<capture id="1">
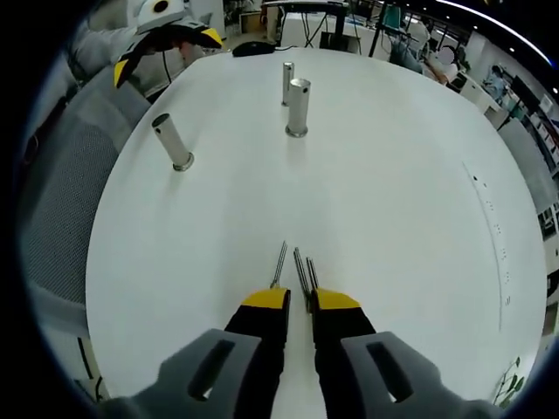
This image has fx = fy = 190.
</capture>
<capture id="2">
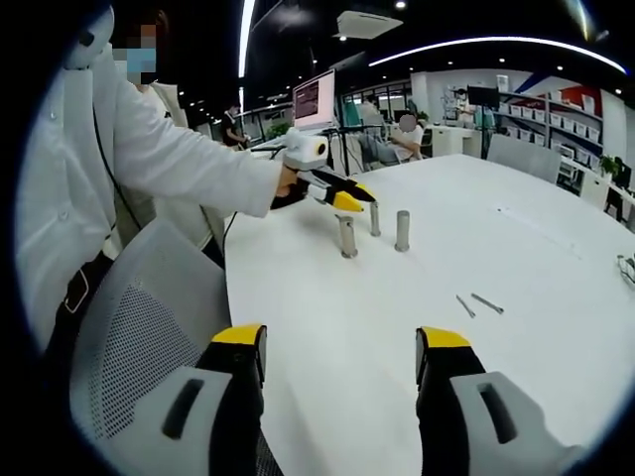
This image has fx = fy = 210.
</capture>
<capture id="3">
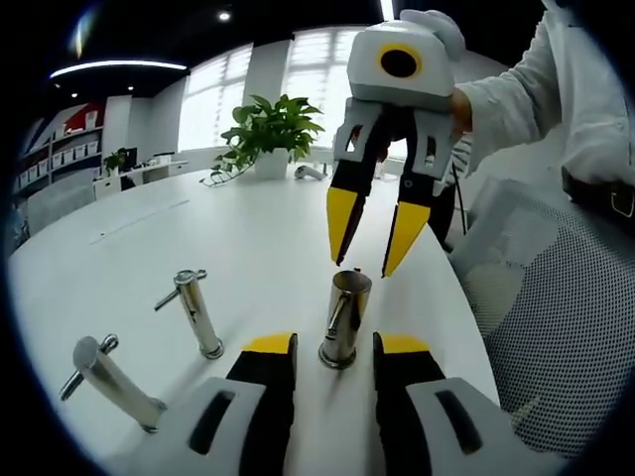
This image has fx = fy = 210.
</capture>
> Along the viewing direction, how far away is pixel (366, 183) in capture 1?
Approx. 173 mm
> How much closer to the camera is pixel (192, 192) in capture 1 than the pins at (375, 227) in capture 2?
207 mm
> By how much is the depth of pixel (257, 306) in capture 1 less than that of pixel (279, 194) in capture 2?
308 mm
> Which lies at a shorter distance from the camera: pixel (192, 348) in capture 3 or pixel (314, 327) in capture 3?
Pixel (192, 348) in capture 3
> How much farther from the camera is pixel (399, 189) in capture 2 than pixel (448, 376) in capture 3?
452 mm
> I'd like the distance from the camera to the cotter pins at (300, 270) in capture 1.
Approx. 136 mm
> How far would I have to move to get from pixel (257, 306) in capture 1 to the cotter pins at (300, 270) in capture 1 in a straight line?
Approx. 55 mm
